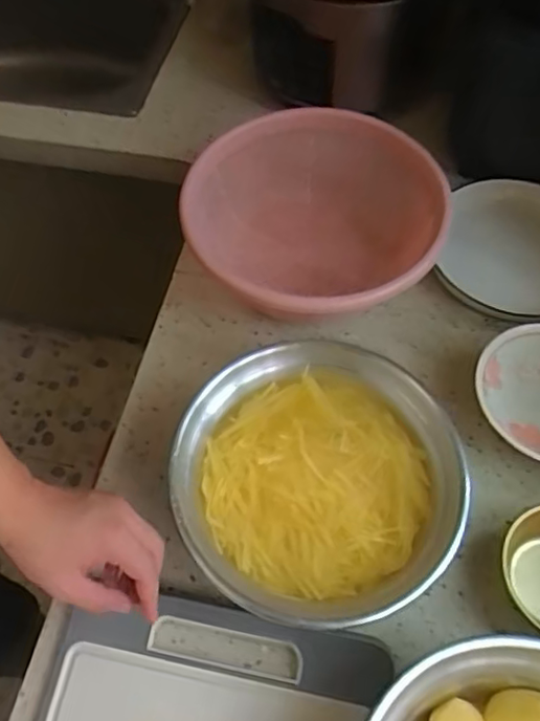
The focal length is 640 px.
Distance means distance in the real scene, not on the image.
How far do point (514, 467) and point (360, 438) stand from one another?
0.165 meters

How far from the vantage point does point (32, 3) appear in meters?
1.175

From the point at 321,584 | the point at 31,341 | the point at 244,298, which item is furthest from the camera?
the point at 31,341

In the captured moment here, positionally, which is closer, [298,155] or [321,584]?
[321,584]

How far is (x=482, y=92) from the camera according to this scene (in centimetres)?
82.8

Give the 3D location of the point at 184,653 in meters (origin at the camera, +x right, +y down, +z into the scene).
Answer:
(-0.077, 0.258, 0.574)

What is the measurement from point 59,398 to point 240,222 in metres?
0.920

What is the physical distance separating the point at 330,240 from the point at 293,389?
241 mm

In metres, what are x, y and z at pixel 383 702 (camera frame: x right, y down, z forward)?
(0.081, 0.246, 0.481)

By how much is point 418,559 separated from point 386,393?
0.492 feet

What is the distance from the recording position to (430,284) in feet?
2.462

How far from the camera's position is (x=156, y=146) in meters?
0.888

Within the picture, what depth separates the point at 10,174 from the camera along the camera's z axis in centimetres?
97.7

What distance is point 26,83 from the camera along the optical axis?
124.2cm

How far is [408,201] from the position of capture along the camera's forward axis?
77.0 centimetres

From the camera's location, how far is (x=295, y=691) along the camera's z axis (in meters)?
0.551

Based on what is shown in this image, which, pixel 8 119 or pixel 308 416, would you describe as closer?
pixel 308 416

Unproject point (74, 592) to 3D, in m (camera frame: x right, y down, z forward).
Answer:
(-0.149, 0.175, 0.484)

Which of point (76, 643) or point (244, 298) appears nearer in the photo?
point (76, 643)

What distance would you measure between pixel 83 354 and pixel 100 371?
3.04 inches

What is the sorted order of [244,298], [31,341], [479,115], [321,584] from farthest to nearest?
[31,341] > [479,115] > [244,298] > [321,584]

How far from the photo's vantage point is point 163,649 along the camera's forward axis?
573 mm

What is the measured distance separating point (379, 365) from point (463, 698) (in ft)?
0.927
